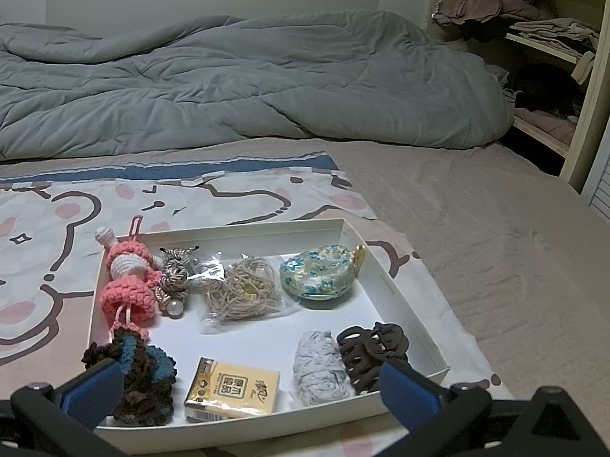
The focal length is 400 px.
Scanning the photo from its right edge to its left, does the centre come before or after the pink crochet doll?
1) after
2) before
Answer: 2
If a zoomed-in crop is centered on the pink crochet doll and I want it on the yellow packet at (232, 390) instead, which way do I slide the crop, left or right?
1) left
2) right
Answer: 2
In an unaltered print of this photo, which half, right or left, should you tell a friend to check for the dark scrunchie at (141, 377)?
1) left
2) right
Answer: 1
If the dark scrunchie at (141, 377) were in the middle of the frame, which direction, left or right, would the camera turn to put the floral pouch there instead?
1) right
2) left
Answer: 1
